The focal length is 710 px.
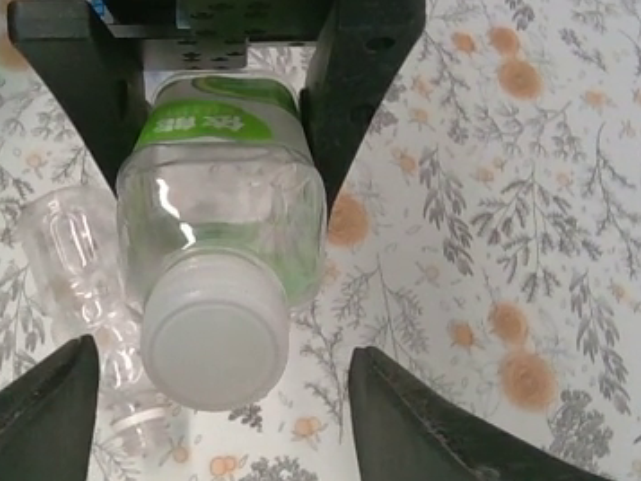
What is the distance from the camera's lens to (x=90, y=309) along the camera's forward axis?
43.7 cm

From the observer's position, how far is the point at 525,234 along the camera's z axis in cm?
55.7

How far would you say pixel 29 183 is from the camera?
0.465m

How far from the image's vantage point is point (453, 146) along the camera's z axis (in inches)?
22.61

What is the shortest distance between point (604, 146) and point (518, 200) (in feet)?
0.342

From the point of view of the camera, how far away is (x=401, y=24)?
17.9cm

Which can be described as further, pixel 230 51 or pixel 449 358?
pixel 449 358

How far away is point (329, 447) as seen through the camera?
44.5 cm

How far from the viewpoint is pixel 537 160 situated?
59.0 cm

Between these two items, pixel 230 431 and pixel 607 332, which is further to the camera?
pixel 607 332

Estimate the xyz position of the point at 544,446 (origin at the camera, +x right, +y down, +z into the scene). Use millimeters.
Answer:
(149, 138, 487)

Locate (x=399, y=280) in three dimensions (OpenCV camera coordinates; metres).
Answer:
(0.054, 0.029, 0.510)

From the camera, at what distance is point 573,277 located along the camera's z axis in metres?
0.551

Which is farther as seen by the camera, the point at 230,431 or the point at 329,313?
the point at 329,313

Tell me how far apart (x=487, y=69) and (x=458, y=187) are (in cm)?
12.4

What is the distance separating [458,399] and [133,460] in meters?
0.218

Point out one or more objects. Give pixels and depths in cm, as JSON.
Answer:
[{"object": "white cap", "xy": [218, 350], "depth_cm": 14.8}]

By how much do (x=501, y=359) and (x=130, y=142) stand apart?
36.3cm
